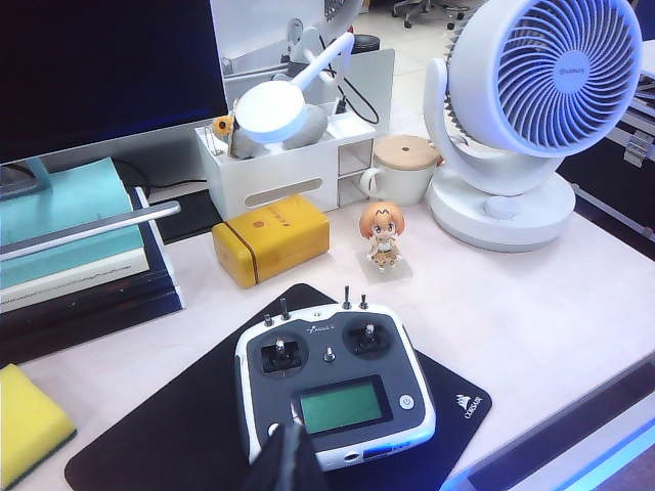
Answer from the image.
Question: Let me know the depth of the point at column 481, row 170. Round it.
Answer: Roughly 66 cm

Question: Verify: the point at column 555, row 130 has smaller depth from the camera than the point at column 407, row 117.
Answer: Yes

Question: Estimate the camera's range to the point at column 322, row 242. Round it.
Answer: Roughly 63 cm

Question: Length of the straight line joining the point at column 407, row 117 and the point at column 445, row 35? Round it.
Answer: Roughly 357 cm

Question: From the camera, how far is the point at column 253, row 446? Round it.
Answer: Roughly 39 cm

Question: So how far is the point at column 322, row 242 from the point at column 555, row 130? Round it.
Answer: Roughly 32 cm

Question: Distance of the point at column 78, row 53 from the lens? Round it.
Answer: Roughly 46 cm

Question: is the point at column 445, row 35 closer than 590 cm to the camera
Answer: Yes

